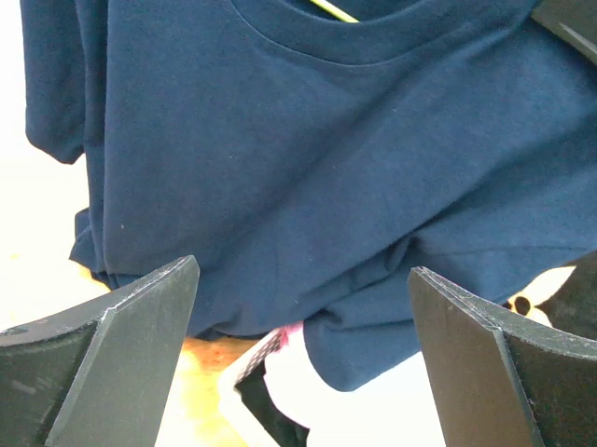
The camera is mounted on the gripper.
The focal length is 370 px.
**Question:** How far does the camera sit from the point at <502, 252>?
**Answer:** Its depth is about 208 millimetres.

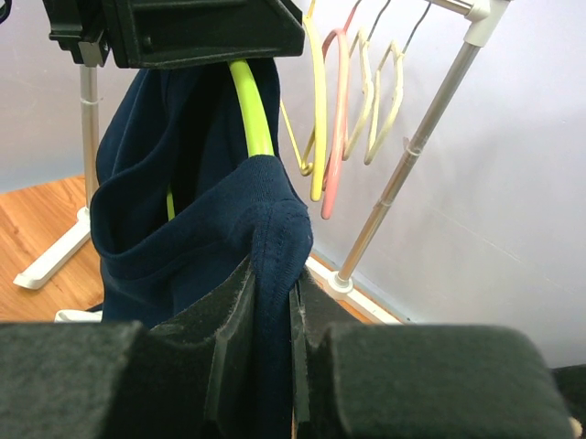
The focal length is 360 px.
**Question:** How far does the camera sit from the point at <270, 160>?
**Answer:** Its depth is about 136 millimetres.

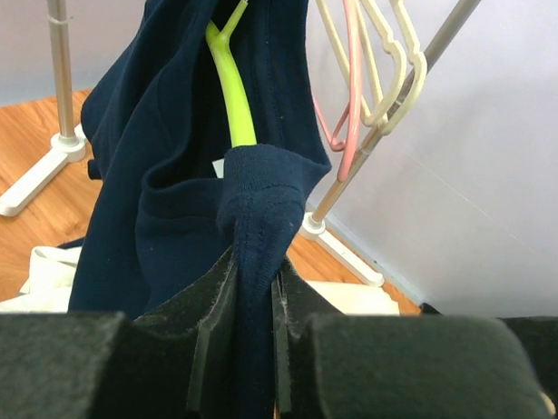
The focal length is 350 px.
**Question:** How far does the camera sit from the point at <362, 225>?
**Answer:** Its depth is about 796 millimetres.

